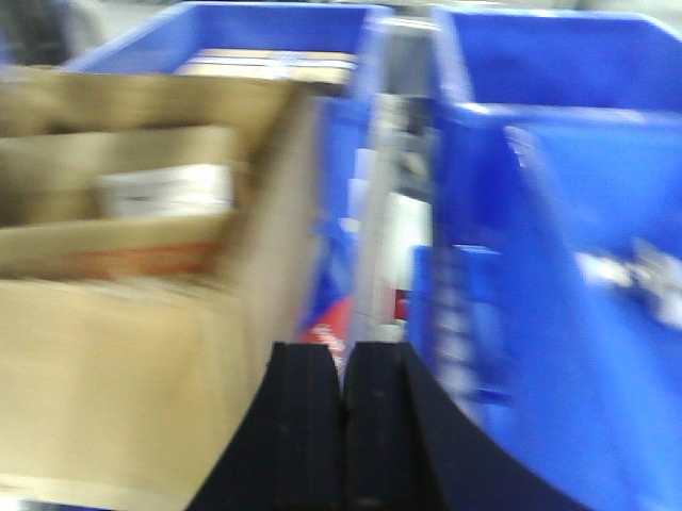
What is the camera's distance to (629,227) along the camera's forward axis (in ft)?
1.639

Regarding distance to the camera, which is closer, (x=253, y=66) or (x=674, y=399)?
(x=674, y=399)

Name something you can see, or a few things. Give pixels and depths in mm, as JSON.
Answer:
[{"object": "cardboard box", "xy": [118, 373], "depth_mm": 242}]

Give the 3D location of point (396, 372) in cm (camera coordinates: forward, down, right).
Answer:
(10.1, 2.6, 1.1)

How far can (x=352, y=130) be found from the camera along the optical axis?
1.639ft

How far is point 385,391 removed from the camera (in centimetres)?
9.6

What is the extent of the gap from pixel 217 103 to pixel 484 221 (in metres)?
0.289

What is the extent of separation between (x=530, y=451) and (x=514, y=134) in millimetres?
264

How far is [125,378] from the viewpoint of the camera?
24.4 centimetres

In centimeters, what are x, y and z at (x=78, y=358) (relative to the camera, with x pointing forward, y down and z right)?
(24.0, 5.4, -11.9)

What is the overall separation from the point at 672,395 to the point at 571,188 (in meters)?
0.189

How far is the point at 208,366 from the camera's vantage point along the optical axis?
0.773 feet

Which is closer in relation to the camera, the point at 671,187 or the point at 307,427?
the point at 307,427

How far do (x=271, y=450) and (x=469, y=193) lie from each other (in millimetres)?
490

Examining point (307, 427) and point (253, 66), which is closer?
point (307, 427)

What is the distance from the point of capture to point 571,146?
456 mm

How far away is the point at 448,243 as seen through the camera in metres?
0.596

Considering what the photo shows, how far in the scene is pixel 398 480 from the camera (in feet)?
0.255
